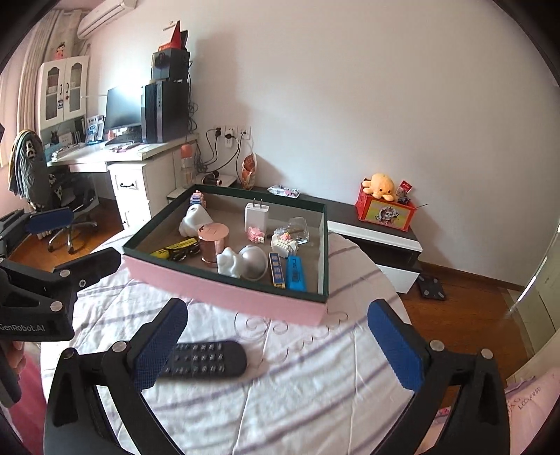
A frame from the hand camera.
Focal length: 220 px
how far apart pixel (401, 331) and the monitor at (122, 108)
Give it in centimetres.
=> 183.3
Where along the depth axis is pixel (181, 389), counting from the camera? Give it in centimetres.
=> 16.7
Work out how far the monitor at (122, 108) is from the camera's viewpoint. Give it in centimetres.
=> 106.0
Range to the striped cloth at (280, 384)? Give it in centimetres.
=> 18.7
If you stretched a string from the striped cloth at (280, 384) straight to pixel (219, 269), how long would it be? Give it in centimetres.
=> 15.7
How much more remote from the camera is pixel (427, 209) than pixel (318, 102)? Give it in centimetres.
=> 17.9
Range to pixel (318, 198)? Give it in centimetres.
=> 135.7
